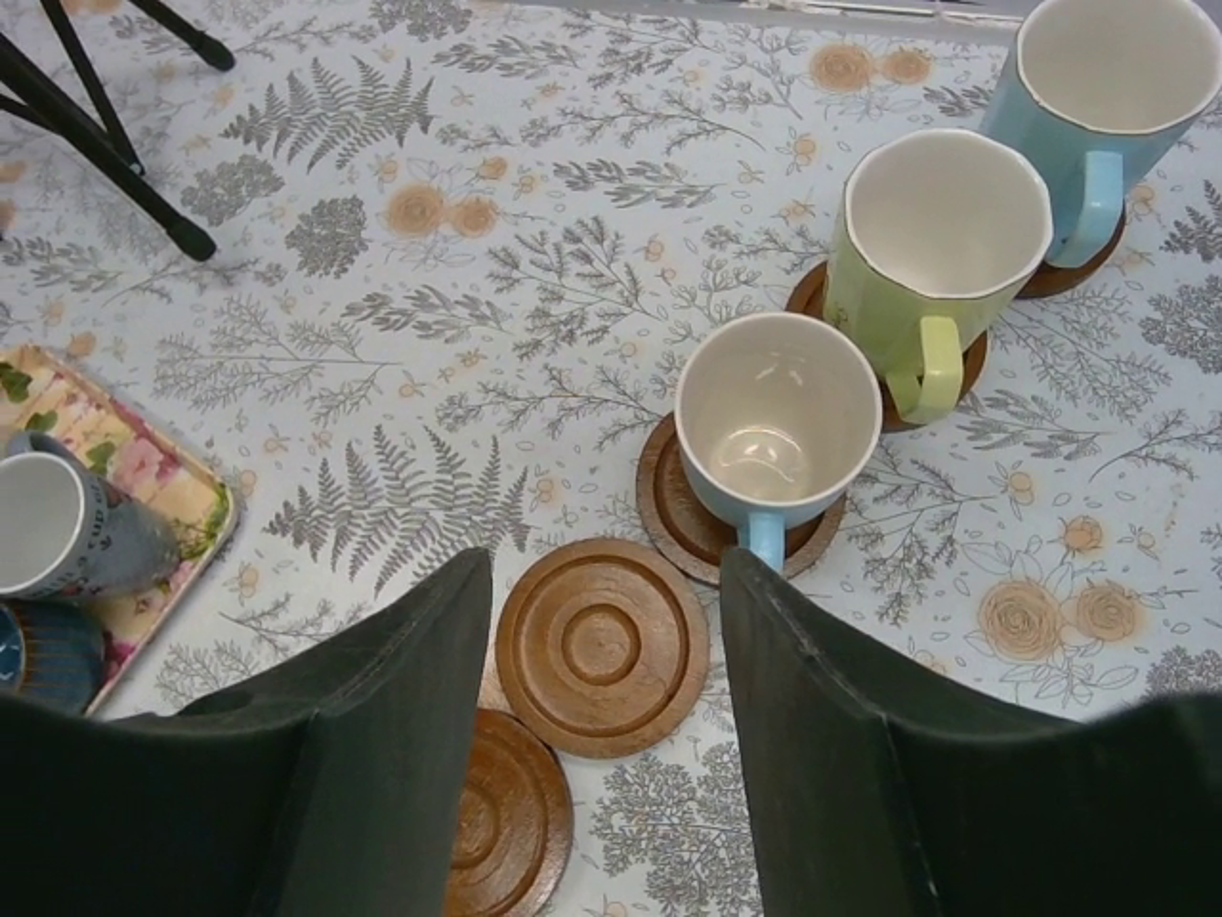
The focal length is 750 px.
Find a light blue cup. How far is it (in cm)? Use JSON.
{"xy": [1104, 81], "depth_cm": 33.9}
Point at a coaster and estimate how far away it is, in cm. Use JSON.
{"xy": [604, 629], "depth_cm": 38.6}
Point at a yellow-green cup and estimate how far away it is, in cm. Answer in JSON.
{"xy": [944, 224], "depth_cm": 33.4}
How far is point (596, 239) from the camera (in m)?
0.464
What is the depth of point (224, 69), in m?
0.548
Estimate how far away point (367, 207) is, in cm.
49.5
